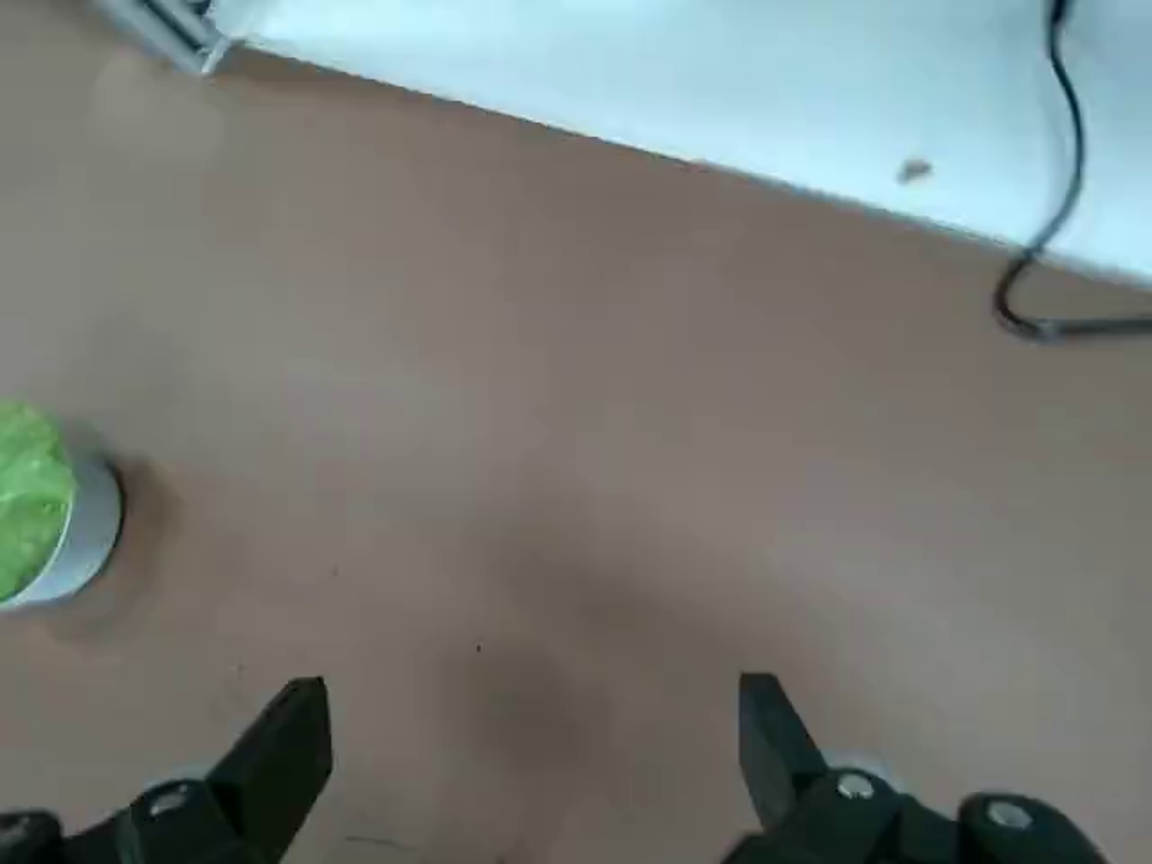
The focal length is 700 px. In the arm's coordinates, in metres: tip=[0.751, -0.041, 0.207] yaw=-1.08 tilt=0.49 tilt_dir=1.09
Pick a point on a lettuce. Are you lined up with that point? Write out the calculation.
Lettuce: at (24, 521)
Spot straight below the gripper: (683, 656)
Error right in the picture ≈ -0.399 m
Error up in the picture ≈ 0.079 m
Picture right, in the arm's axes = (cos(yaw), sin(yaw)) = (cos(-1.08), sin(-1.08)) = (0.471, -0.882)
Picture up, in the arm's axes = (-sin(yaw), cos(yaw)) = (0.882, 0.471)
Move = error right × picture right + error up × picture up = -0.399 × (0.471, -0.882) + 0.079 × (0.882, 0.471) = (-0.118, 0.389) m
Target = tip + move = (0.751, -0.041) + (-0.118, 0.389) = (0.633, 0.348) m
Distance to move = √((-0.118)² + 0.389²) = 0.407 m
Lined up (within 0.02 m)? 0.407 ≥ 0.02, so no
